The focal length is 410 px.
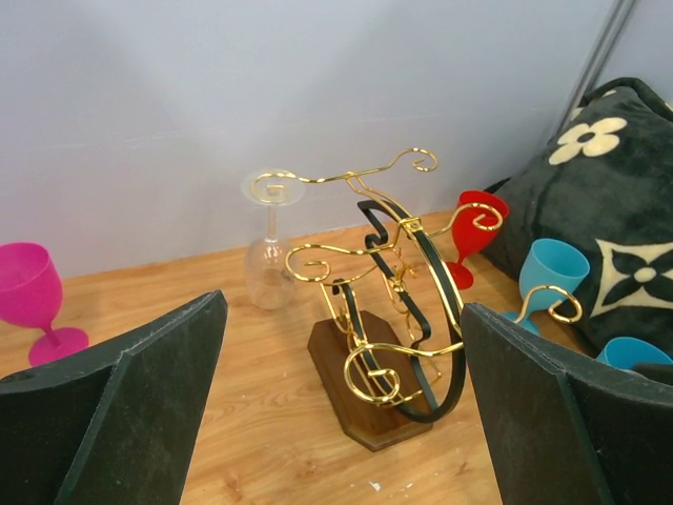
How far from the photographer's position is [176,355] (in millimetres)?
108

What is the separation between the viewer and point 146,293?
67.5 cm

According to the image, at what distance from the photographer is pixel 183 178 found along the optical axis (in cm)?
65.0

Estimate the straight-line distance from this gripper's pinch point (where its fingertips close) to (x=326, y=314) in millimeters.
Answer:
540

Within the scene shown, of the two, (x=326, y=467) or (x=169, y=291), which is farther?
(x=169, y=291)

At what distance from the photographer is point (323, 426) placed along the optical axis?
540mm

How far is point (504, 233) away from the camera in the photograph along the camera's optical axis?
74.2 centimetres

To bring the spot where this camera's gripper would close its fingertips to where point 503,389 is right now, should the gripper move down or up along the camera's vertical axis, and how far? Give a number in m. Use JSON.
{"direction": "down", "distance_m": 0.017}

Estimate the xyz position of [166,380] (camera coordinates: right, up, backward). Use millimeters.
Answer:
(-44, -31, -102)

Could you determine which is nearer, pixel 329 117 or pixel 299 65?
pixel 299 65

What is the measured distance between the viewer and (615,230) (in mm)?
588

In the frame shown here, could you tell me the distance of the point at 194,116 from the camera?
23.41 inches

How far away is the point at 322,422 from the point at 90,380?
20.10 inches

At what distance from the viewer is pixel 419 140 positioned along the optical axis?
78.9 centimetres

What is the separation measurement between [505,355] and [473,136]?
80.8 cm

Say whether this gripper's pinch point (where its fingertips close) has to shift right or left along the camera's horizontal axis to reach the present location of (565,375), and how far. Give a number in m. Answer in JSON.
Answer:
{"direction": "right", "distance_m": 0.045}

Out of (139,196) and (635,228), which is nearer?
(635,228)

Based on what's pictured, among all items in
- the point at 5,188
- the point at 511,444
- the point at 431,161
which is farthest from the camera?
the point at 431,161

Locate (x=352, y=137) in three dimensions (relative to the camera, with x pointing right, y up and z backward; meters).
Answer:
(0.017, 0.210, -0.724)

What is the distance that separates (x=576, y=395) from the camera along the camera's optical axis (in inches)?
2.99

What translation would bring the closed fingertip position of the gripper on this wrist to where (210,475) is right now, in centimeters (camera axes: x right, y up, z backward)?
(-15.5, -23.9, -33.1)

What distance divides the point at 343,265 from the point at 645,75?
661mm

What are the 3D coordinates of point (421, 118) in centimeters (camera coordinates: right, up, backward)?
(14.4, 25.5, -75.7)

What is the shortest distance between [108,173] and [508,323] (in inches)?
25.08

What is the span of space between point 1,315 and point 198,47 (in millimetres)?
407

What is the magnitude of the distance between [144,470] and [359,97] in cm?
66.9

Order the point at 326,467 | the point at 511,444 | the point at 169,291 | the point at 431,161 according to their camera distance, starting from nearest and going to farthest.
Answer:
1. the point at 511,444
2. the point at 326,467
3. the point at 169,291
4. the point at 431,161
